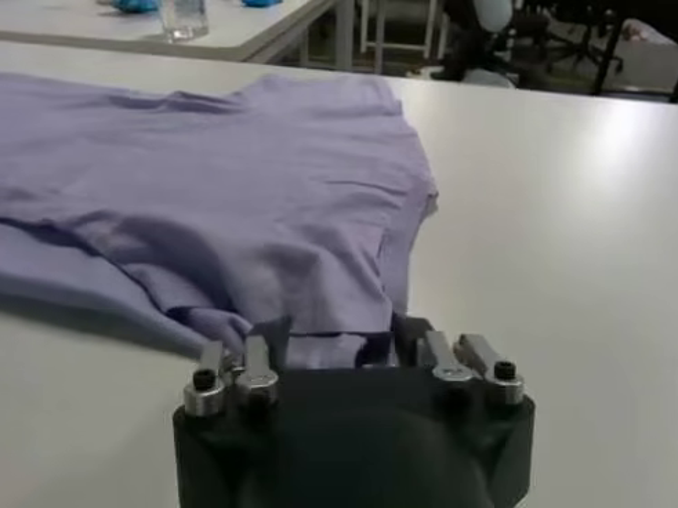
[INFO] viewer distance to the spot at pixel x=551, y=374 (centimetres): 22
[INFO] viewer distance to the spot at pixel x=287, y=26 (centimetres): 86
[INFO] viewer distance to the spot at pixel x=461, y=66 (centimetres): 220
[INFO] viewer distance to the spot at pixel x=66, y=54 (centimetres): 62
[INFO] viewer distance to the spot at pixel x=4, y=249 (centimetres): 29
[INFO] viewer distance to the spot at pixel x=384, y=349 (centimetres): 25
